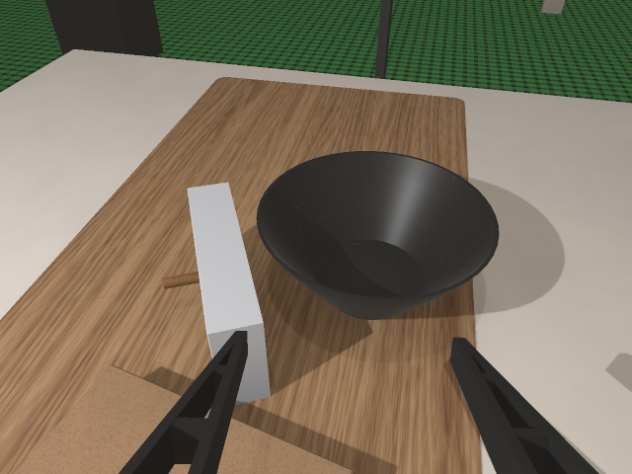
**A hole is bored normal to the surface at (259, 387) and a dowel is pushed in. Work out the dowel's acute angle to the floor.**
0 deg

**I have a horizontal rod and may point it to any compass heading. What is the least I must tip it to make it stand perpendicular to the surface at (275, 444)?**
90 deg

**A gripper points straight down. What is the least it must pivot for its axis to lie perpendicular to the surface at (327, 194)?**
58 deg

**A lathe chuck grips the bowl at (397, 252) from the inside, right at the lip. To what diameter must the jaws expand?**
4.8 inches

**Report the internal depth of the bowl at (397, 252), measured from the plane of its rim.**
1.8 inches

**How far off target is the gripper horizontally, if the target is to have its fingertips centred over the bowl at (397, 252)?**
4.6 inches

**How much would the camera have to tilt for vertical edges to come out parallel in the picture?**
40 deg

